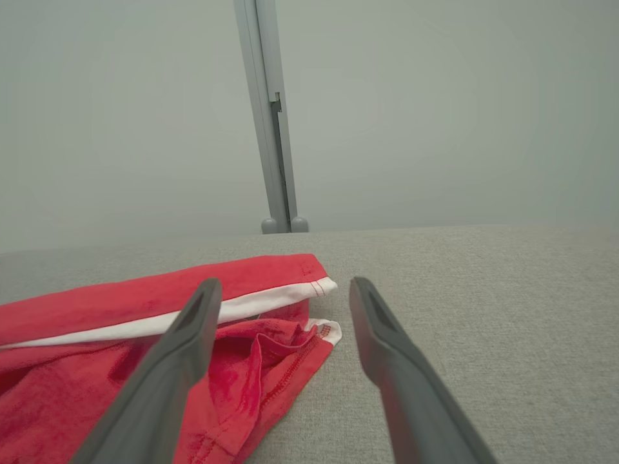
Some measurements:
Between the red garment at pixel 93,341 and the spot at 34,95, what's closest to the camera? The red garment at pixel 93,341, by the look of it.
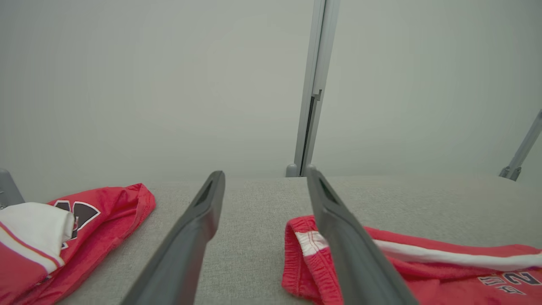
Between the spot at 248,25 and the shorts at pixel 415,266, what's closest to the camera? The shorts at pixel 415,266, by the look of it.
